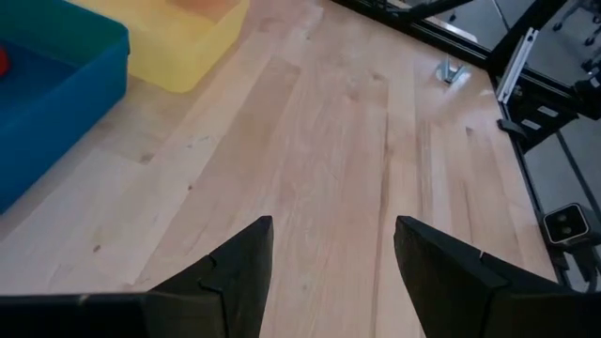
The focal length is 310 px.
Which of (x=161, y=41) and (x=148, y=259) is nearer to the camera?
(x=148, y=259)

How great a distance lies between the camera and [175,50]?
0.292 m

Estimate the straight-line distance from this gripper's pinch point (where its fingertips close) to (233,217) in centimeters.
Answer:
18.1

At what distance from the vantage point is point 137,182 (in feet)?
0.870

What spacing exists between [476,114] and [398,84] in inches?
6.08

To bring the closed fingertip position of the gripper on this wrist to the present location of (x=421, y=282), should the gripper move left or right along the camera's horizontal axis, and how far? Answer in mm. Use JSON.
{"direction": "right", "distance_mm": 23}

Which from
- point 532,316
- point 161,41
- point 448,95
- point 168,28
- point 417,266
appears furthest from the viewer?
point 448,95

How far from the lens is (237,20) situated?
1.307 feet

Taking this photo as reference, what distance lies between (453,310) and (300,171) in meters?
0.264

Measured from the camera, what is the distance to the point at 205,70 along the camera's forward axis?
36.9 centimetres

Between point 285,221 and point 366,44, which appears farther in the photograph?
point 366,44

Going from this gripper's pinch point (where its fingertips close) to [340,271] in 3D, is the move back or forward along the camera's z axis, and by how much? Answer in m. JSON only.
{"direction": "forward", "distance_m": 0.164}

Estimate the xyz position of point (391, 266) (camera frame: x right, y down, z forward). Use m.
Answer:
(0.085, 0.090, 0.293)

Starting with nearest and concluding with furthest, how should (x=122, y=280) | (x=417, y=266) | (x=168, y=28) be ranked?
(x=417, y=266)
(x=122, y=280)
(x=168, y=28)

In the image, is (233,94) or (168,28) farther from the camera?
(168,28)

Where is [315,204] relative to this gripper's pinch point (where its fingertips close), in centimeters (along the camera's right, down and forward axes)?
(0.3, 1.3, 20.0)

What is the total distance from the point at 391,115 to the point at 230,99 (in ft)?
0.758

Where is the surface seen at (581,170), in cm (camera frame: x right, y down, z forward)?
(217.0, -1.8, 234.1)

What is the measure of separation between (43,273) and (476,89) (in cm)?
68.3

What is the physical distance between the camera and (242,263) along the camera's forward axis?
0.071 m

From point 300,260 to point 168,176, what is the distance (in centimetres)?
14.2

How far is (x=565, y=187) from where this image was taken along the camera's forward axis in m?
2.138

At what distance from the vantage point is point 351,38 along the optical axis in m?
0.555

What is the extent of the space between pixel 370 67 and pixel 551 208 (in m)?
0.342

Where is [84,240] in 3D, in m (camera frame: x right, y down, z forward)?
(-0.164, 0.051, 0.225)

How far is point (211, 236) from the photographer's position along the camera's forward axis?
257 millimetres

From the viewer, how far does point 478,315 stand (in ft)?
0.202
